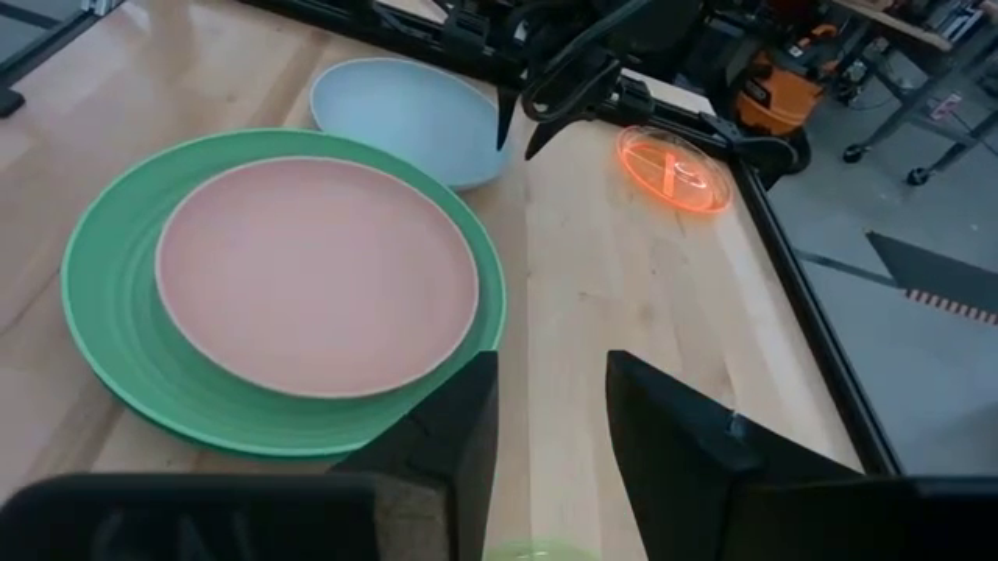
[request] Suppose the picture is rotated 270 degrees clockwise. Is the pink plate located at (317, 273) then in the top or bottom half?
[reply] bottom
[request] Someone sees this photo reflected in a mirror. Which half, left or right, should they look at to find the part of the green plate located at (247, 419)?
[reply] right
